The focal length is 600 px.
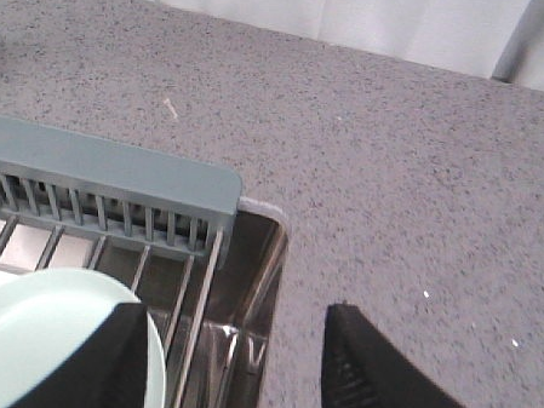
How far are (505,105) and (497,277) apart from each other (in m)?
0.165

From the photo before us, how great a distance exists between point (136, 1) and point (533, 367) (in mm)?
410

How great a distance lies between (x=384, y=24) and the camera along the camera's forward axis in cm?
49.8

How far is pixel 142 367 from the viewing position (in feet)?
0.349

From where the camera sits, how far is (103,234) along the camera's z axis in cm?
44.3

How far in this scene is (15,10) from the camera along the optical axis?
0.481 m

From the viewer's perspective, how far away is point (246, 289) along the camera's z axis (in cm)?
45.8

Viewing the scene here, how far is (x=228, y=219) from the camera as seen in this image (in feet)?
1.356

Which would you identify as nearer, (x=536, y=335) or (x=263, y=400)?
(x=263, y=400)

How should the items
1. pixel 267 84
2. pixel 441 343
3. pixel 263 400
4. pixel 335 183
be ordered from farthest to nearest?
pixel 267 84, pixel 335 183, pixel 441 343, pixel 263 400

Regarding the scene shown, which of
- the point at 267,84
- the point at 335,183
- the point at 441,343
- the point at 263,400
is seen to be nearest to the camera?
the point at 263,400

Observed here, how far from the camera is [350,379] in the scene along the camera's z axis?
98 mm

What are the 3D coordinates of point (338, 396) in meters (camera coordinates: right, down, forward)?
(0.011, 0.033, 0.105)

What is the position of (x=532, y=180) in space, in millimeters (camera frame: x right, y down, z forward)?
(195, -17, 463)

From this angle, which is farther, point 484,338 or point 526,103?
point 526,103

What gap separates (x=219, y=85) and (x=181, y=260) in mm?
142

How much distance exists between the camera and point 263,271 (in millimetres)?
420

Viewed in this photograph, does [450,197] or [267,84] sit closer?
[450,197]

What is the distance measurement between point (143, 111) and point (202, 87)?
5.3 cm

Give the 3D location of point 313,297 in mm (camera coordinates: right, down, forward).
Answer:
(26, 59, 382)

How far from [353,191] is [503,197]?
4.40 inches

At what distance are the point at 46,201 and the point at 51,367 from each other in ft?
0.414

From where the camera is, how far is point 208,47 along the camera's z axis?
1.618ft
